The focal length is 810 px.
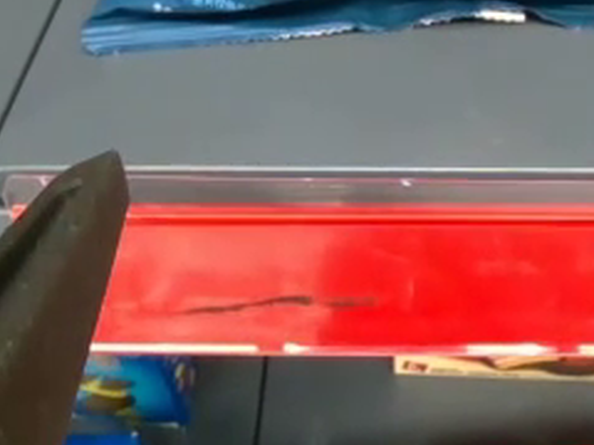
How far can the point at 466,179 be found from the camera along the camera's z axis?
18.7 centimetres

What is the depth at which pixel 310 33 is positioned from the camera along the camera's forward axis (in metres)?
0.224

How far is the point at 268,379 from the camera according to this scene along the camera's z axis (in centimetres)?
58.5

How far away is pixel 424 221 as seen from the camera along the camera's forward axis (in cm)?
18.8

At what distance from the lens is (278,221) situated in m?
0.192
